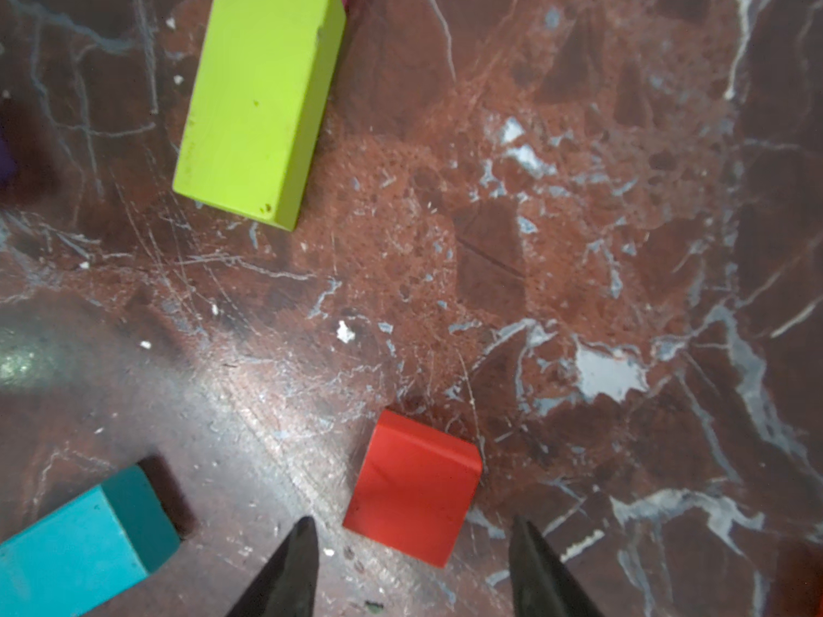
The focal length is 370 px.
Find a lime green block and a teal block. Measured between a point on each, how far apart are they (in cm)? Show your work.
Lime green block: pixel (272, 38), depth ≈ 9.4 cm
Teal block: pixel (94, 548), depth ≈ 10.6 cm
Gap in the image plane ≈ 14.1 cm
Depth gap = 10.6 - 9.4 = 1.2 cm
Distance = √(gap in the image plane² + depth gap²) = √(14.1² + 1.2²) = 14.2 cm
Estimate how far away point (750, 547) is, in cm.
10.7
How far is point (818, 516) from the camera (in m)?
0.105
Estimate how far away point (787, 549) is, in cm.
10.6
